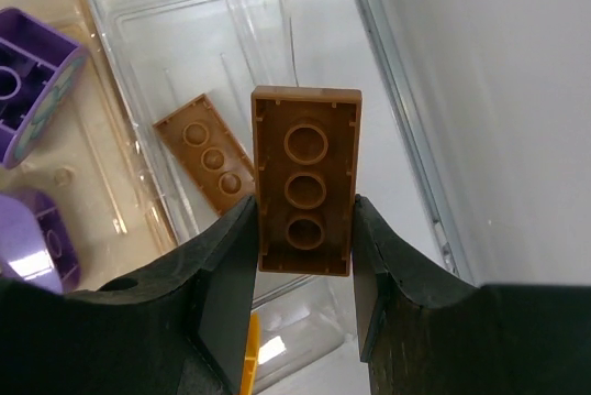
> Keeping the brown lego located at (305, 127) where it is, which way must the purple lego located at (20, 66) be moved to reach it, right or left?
Right.
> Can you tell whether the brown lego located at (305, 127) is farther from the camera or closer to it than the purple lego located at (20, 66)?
Closer.
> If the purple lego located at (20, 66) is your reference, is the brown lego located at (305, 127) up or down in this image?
Down.
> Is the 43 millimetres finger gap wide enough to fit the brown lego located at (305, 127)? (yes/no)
Yes.
